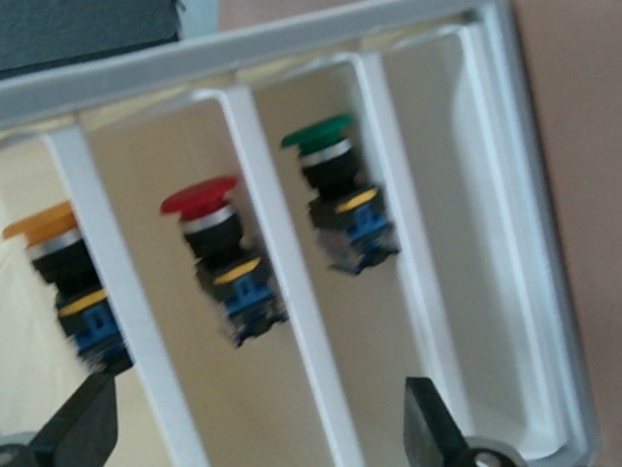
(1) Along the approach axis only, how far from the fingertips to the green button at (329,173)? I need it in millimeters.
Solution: 98 millimeters
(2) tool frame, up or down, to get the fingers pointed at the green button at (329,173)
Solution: Up
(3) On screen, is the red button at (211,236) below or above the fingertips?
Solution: Above
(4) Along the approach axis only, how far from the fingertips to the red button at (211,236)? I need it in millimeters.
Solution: 81 millimeters
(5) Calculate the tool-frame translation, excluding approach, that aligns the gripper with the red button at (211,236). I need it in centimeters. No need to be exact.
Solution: Left: 3 centimeters and up: 4 centimeters
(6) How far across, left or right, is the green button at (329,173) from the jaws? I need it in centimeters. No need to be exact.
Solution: Right: 3 centimeters
